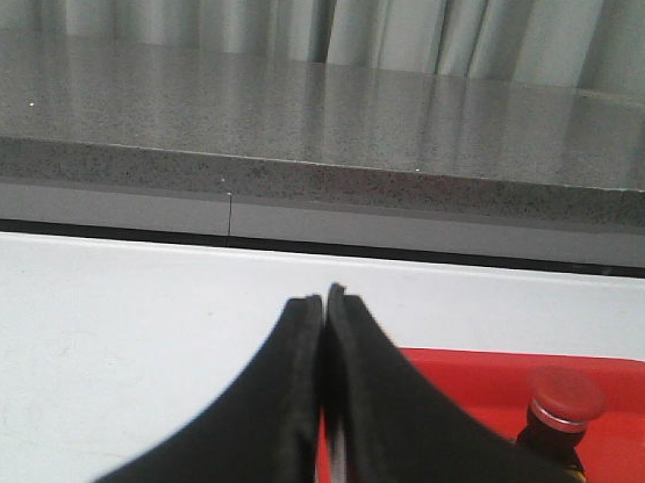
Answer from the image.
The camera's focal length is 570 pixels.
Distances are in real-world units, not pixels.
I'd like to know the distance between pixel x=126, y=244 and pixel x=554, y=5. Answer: The distance is about 85.9 centimetres.
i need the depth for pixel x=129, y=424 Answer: 35.6 centimetres or so.
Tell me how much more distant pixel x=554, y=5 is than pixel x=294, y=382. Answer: By about 91.3 centimetres.
